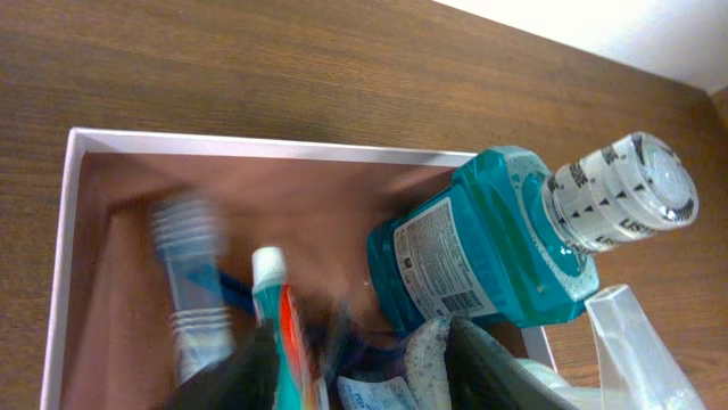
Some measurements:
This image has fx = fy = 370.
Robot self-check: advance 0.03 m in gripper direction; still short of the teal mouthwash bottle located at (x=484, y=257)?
Yes.
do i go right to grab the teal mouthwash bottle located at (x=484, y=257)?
Yes.
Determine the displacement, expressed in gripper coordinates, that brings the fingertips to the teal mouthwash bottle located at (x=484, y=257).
0.053 m to the right, 0.020 m down and 0.066 m forward.
